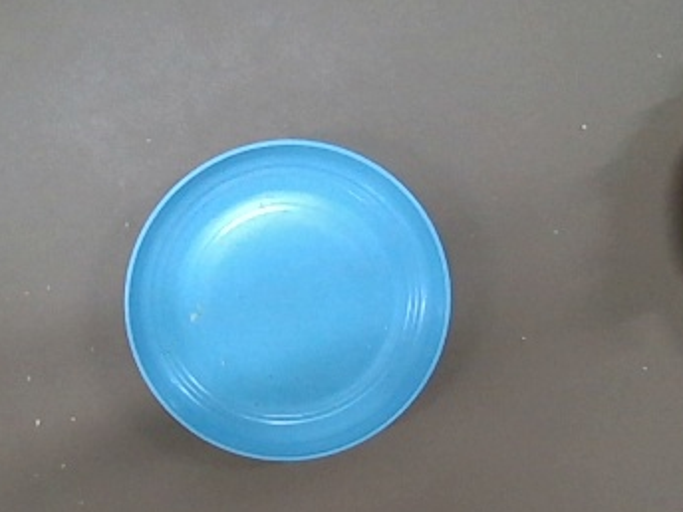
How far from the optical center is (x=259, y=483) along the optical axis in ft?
1.64

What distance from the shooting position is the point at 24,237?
1.511 ft

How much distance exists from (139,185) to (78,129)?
0.05m

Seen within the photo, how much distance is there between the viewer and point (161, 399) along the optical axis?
1.514 ft

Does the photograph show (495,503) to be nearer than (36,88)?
No

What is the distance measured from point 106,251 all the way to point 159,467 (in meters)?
0.15

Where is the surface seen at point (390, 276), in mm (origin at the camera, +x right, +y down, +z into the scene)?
(29, 14, 487)

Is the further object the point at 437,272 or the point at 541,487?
the point at 541,487

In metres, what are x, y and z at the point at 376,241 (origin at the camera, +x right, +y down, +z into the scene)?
(0.020, -0.008, 0.483)

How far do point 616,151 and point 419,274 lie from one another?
14.7cm

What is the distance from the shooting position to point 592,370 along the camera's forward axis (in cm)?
52.7

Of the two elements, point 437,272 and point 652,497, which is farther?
point 652,497

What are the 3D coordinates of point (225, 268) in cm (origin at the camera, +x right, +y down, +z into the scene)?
(-7.2, 0.8, 47.3)

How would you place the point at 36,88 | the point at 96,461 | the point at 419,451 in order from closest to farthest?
the point at 36,88, the point at 96,461, the point at 419,451

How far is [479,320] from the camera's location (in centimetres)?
51.2

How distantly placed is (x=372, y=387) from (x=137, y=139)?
213mm

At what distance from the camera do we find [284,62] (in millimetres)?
475

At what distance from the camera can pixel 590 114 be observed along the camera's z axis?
50.8 cm

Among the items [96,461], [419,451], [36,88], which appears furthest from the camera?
[419,451]

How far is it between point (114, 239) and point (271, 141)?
0.11 meters

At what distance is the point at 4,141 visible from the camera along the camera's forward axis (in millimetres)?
453

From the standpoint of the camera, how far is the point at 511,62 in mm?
496

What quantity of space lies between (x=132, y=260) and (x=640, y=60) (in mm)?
334
